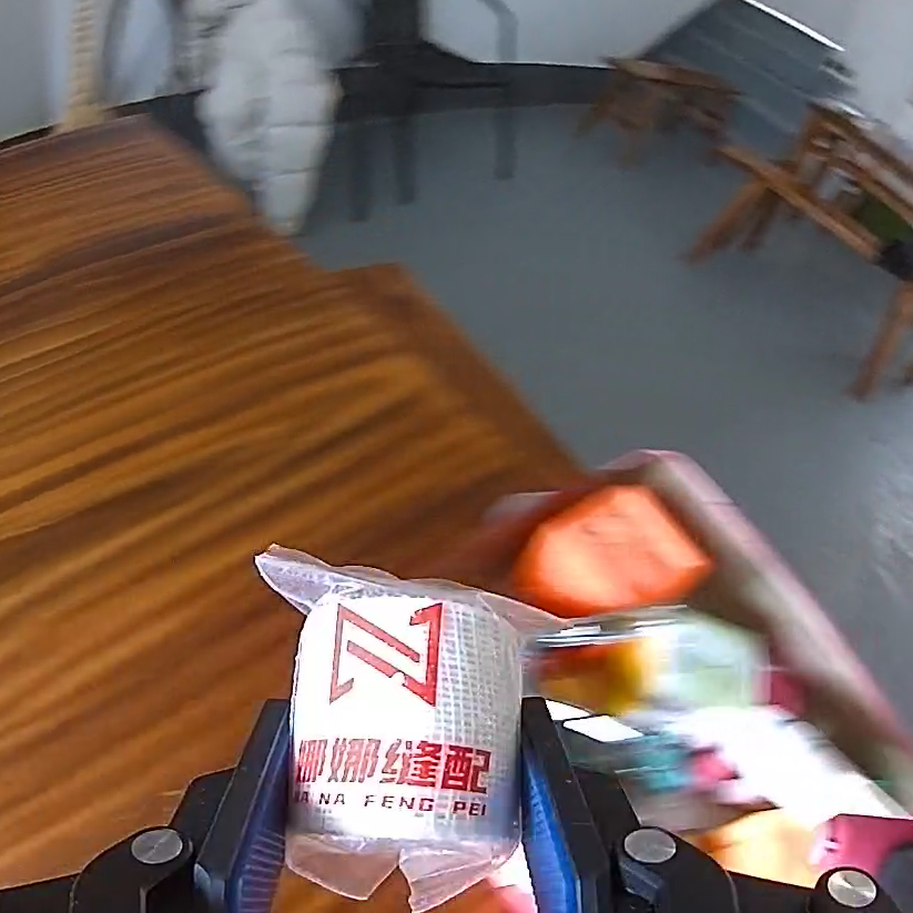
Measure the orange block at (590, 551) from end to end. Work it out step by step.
True span: about 8.0 cm
Opposite edges: (517, 564), (688, 536)
Span in the image = sqrt((688 - 517)^2 + (564 - 536)^2) = 173 px
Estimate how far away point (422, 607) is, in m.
0.10
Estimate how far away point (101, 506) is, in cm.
30.4
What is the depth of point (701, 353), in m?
1.82
